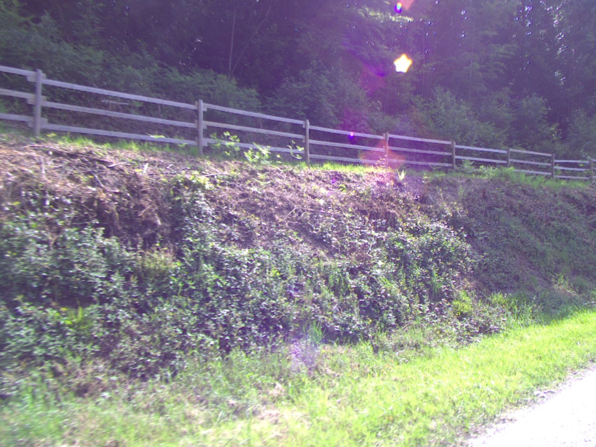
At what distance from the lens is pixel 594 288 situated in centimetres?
990

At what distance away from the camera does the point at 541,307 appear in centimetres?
822

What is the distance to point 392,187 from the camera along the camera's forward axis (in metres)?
9.80

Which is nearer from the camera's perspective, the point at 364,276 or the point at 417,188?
the point at 364,276

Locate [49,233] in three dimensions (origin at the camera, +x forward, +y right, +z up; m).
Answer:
(5.09, -2.87, -0.11)

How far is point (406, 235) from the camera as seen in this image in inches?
339

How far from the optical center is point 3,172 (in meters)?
5.03

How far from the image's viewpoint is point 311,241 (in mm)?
7358

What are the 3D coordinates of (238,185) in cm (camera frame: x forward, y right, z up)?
(744, -101, 62)

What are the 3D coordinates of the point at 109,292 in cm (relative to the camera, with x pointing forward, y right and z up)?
(498, -215, -76)

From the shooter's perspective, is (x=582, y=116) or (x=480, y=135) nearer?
(x=480, y=135)

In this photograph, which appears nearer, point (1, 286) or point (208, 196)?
point (1, 286)

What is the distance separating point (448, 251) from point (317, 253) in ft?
11.3

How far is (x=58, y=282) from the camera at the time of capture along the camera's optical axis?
477 centimetres

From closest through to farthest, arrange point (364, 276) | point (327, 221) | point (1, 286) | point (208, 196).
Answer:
point (1, 286) → point (208, 196) → point (364, 276) → point (327, 221)

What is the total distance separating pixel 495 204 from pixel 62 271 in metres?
10.5

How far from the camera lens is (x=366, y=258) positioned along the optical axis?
25.0 ft

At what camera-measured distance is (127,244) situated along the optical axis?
5516mm

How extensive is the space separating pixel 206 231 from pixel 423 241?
4.78m

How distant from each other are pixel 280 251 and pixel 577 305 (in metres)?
6.40

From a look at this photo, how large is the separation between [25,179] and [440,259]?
23.9 ft

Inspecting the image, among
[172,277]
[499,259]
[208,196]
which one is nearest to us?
[172,277]

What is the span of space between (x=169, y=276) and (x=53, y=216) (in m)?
1.53
